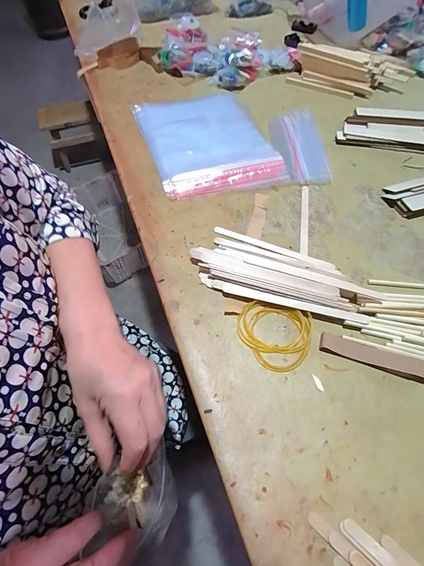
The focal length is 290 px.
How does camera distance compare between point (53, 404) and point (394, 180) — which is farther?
point (394, 180)

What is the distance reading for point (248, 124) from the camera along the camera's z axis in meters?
0.511

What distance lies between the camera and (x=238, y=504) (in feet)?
0.723

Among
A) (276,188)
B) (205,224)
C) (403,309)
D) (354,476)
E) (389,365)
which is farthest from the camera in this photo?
(276,188)

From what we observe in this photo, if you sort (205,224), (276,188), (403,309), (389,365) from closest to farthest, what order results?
(389,365)
(403,309)
(205,224)
(276,188)

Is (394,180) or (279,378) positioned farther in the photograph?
(394,180)

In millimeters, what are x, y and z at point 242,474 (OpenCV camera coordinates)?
(25, 157, 231)

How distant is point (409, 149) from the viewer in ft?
1.560

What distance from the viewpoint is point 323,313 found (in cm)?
30.6

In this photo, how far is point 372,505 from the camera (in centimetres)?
22.2

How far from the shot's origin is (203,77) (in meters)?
0.617

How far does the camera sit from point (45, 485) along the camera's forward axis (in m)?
0.264

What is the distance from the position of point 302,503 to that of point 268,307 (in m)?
0.175

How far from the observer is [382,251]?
14.41 inches

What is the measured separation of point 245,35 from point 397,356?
73.2 centimetres

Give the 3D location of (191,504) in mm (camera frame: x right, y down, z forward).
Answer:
(-59, 644, 820)

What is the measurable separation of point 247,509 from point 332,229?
12.91 inches

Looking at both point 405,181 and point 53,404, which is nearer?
point 53,404

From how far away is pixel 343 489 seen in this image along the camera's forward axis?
22.8cm

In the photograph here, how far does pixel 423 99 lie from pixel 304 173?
0.353 metres

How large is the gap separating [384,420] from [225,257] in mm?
225

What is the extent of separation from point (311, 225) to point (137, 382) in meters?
0.295

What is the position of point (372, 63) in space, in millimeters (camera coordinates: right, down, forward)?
(306, -416, 561)
